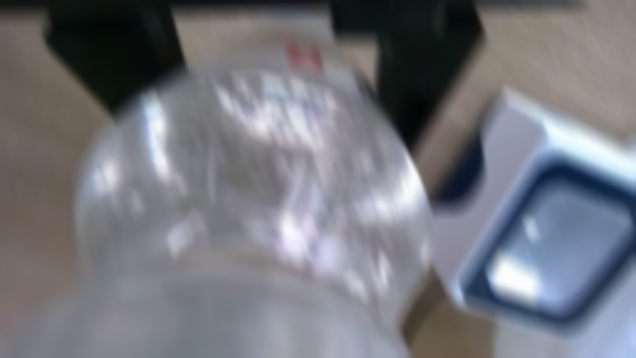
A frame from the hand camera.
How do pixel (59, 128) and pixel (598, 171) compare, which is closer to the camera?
Pixel (598, 171)
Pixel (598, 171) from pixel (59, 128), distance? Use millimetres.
296 millimetres
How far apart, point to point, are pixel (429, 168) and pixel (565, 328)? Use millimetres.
117 millimetres
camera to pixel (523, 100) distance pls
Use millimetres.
194 millimetres
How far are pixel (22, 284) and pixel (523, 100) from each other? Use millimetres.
386 millimetres
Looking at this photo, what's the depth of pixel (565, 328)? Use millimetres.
182 millimetres
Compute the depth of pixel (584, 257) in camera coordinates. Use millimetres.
163 millimetres
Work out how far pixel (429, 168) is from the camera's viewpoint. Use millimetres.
214 millimetres
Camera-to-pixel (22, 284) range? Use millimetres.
255 millimetres
